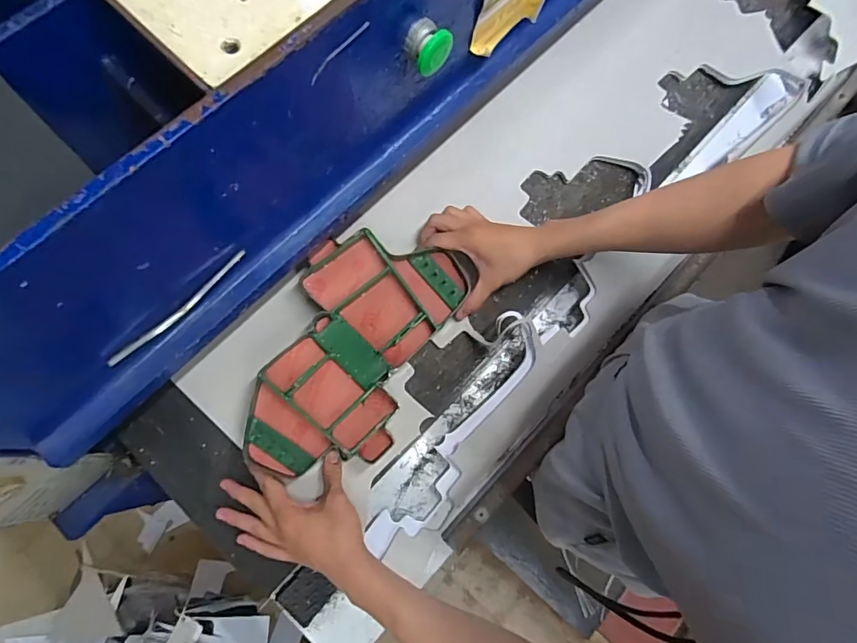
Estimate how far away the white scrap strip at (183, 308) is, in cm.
43.3
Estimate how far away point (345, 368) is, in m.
0.541
